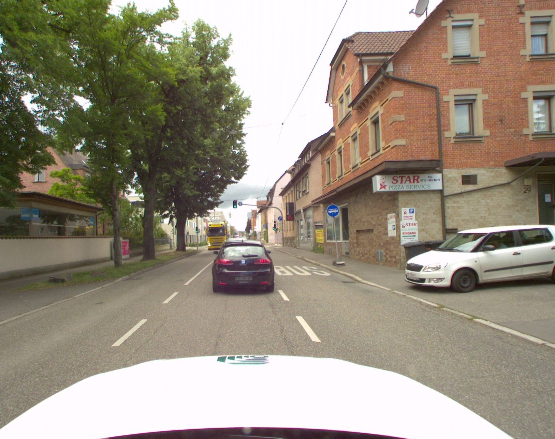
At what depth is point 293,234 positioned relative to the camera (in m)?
37.0

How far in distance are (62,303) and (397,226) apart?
1169 cm

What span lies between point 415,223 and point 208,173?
23255 millimetres

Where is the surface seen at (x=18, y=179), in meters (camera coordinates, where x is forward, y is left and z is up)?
(10.21, 9.21, 1.41)

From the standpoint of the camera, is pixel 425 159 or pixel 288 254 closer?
pixel 425 159

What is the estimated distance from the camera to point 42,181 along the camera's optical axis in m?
30.1

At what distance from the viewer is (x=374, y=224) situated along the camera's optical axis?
49.1 ft

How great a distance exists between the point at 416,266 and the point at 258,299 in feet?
13.9

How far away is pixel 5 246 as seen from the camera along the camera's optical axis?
11.9m

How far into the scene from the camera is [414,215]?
12866 mm

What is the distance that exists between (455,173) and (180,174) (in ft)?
64.5

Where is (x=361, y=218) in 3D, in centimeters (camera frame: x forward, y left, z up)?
(1649, -404, 1)

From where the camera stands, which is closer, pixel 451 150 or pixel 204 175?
pixel 451 150

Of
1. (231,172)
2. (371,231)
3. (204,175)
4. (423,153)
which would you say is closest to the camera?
(423,153)

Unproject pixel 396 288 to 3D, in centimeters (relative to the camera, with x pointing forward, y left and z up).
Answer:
(920, -323, -191)

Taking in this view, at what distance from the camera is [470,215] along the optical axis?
43.0 feet

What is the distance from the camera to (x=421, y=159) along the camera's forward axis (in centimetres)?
1299

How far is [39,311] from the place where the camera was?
668cm

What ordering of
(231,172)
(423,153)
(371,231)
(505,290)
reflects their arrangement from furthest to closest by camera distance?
1. (231,172)
2. (371,231)
3. (423,153)
4. (505,290)

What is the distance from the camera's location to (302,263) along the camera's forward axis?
18.7 meters

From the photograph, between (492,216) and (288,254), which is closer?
(492,216)

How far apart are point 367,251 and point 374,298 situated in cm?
818

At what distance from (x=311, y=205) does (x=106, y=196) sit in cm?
1652
